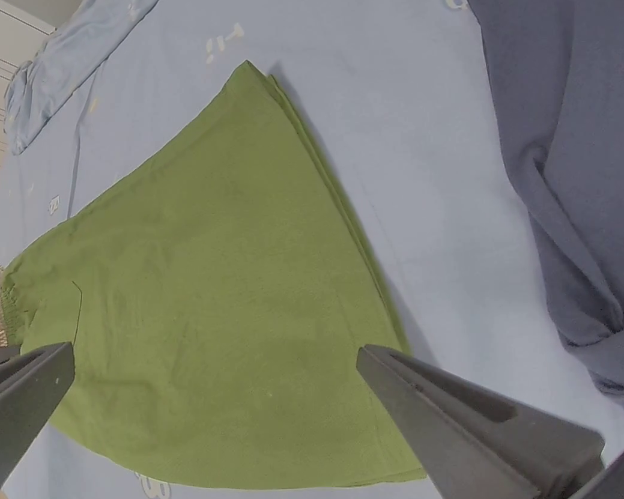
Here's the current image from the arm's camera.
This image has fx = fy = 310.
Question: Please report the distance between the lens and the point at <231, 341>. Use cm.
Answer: 19.3

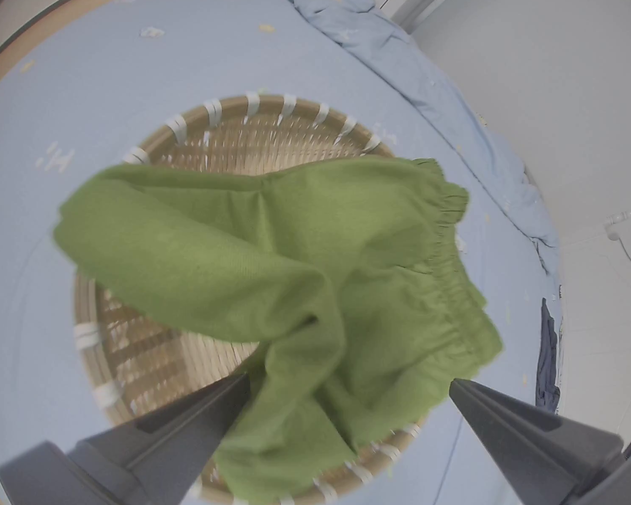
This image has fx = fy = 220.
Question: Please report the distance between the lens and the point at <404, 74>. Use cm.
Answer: 40.0

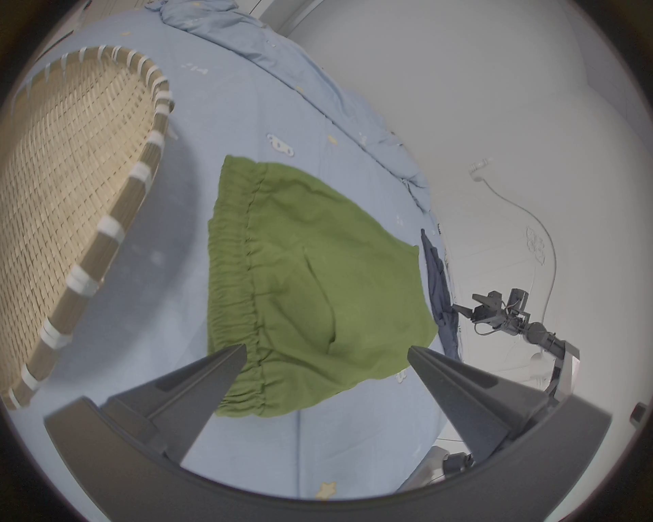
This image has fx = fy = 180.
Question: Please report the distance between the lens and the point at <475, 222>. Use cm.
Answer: 89.7

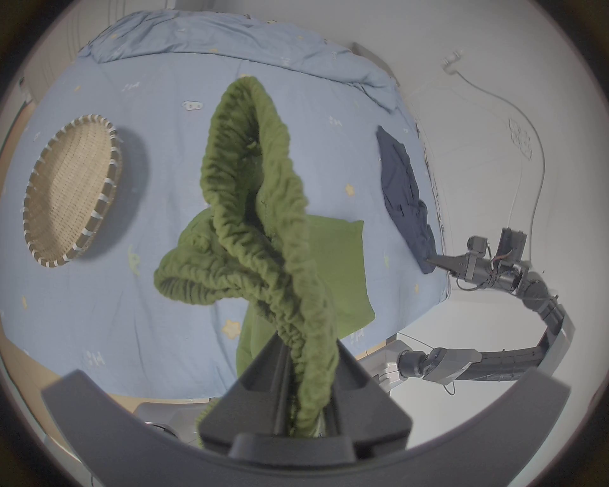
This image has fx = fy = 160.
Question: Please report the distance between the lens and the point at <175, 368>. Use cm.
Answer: 20.3

